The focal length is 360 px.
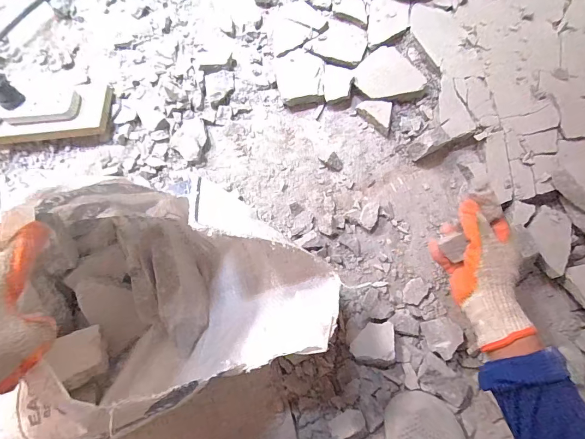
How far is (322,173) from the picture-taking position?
0.632m

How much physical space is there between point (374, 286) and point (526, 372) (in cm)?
25.6

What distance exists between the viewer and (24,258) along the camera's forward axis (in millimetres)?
281

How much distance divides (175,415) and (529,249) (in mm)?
577

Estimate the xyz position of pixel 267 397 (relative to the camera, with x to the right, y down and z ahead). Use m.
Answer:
(-0.036, 0.262, 0.531)

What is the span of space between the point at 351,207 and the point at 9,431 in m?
0.490

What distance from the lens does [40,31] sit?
2.433 ft

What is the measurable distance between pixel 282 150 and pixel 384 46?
0.895 ft

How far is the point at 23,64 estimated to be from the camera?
72.7cm

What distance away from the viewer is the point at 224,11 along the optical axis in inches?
28.38

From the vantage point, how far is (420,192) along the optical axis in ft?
2.017

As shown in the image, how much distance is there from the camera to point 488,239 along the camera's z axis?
1.314 feet

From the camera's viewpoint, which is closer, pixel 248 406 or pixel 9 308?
pixel 9 308

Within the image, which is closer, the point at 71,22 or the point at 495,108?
the point at 495,108

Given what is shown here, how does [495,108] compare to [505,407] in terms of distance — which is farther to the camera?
[495,108]

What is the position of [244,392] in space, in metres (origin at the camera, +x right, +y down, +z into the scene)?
(-0.069, 0.255, 0.536)

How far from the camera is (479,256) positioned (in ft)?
1.303

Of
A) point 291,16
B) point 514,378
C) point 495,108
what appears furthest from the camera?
point 291,16

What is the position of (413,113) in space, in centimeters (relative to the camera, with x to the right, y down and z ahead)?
(22.4, -19.4, 64.2)

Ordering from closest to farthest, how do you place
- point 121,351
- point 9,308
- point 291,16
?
point 9,308 → point 121,351 → point 291,16

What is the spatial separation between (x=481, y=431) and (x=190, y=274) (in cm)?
50.0

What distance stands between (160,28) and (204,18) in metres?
0.086

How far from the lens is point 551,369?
0.332 meters
